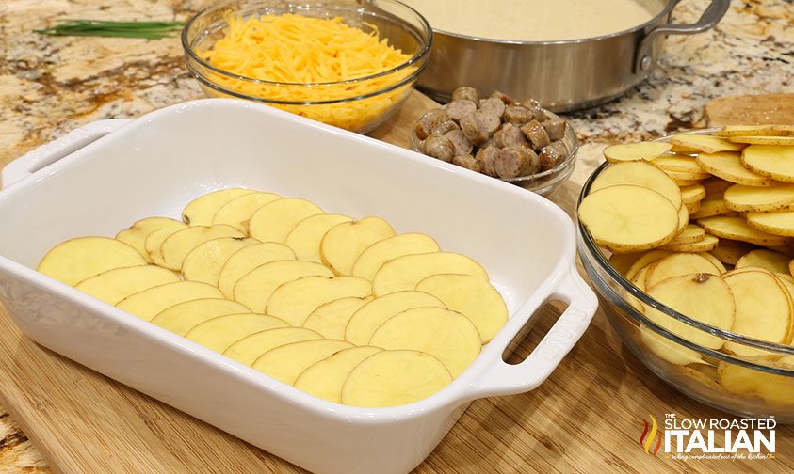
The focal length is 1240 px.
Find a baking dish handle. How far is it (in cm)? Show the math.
Pixel: (547, 345)
Edges: (479, 397), (591, 290)
Apparent size = √((591 - 479)² + (397 - 290)²) = 155 px
Physical size ≈ 9.3 cm
Distance from the camera = focal length × physical size / apparent size = 1240 × 9.3 / 155 = 74.4 cm
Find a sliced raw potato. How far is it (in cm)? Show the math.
Pixel: (422, 270)
Edges: (372, 279), (481, 265)
Apparent size = √((481 - 372)² + (279 - 265)²) = 110 px
Physical size ≈ 7.8 cm
Distance from the camera = focal length × physical size / apparent size = 1240 × 7.8 / 110 = 87.9 cm
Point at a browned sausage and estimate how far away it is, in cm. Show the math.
Pixel: (516, 162)
Edges: (494, 164), (539, 161)
Apparent size = √((539 - 494)² + (164 - 161)²) = 45 px
Physical size ≈ 3.3 cm
Distance from the camera = focal length × physical size / apparent size = 1240 × 3.3 / 45 = 90.9 cm
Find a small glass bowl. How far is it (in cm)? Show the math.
Pixel: (537, 179)
Edges: (411, 137), (573, 169)
Apparent size = √((573 - 411)² + (169 - 137)²) = 165 px
Physical size ≈ 12.8 cm
Distance from the camera = focal length × physical size / apparent size = 1240 × 12.8 / 165 = 96.2 cm
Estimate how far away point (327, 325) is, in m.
0.829
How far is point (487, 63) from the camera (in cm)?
108.6
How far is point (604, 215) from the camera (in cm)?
82.7
